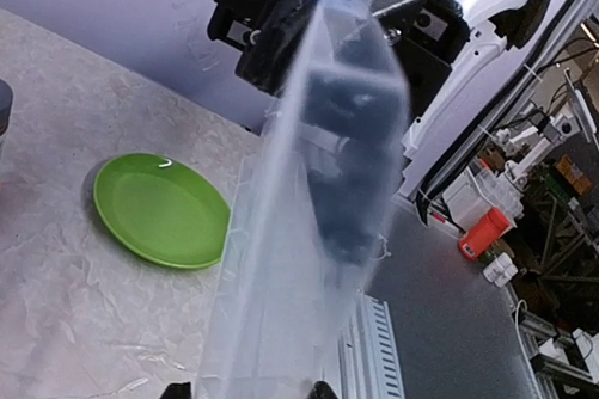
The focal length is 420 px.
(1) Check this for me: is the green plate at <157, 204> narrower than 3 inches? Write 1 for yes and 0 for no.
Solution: 0
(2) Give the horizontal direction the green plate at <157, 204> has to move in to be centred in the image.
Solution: right
